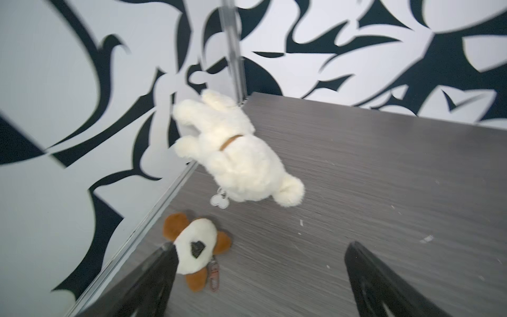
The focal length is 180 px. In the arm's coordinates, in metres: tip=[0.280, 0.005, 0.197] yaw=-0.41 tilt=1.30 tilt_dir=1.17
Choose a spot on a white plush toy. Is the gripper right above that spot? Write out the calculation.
White plush toy: pixel (242, 162)
Spot straight below the gripper: (264, 313)
Offset right in the image ~ -0.026 m
Offset up in the image ~ 0.149 m
Image right, in the arm's axes = (cos(yaw), sin(yaw)) = (cos(-0.41), sin(-0.41)) = (0.917, -0.399)
Image up, in the arm's axes = (-sin(yaw), cos(yaw)) = (0.399, 0.917)
Move = offset right * image right + offset up * image up = -0.026 * (0.917, -0.399) + 0.149 * (0.399, 0.917) = (0.036, 0.147) m
Goal = tip + move = (0.280, 0.005) + (0.036, 0.147) = (0.316, 0.152) m
Length of the move = sqrt(0.036**2 + 0.147**2) = 0.151 m
Lined up (within 0.02 m)? 0.151 >= 0.02, so no
